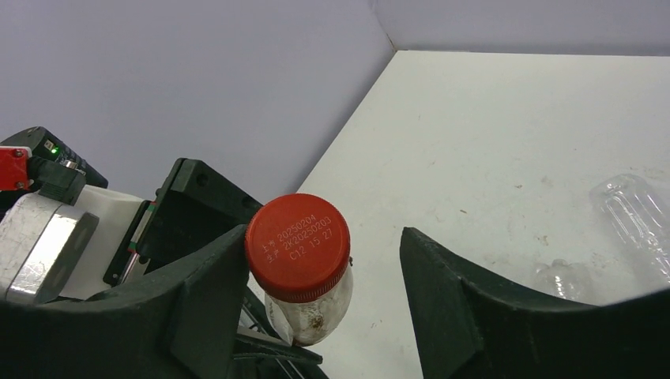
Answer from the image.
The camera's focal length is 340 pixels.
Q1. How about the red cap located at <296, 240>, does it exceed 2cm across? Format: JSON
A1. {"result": true}

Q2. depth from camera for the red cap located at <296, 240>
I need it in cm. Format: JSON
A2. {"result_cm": 12.5}

